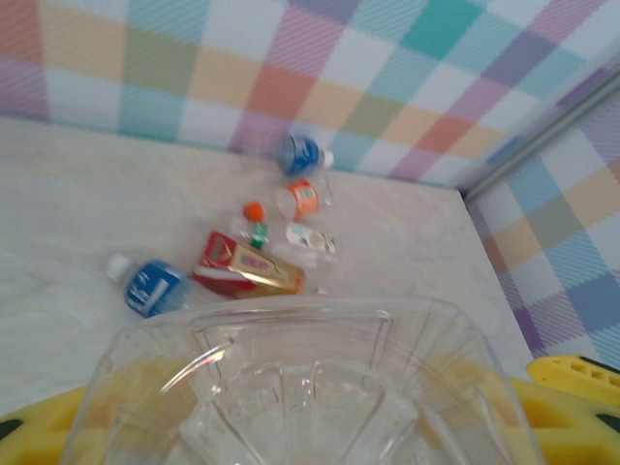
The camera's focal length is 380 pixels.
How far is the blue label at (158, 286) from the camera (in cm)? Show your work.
True span ≈ 6.2 cm
Opposite edges: (143, 316), (169, 265)
Apparent span = √((169 - 143)² + (316 - 265)²) = 57 px
Depth = focal length × true span / apparent span = 380 × 6.2 / 57 = 41.3 cm
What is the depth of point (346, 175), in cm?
74.6
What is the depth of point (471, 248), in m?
0.81
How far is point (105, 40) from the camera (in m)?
0.46
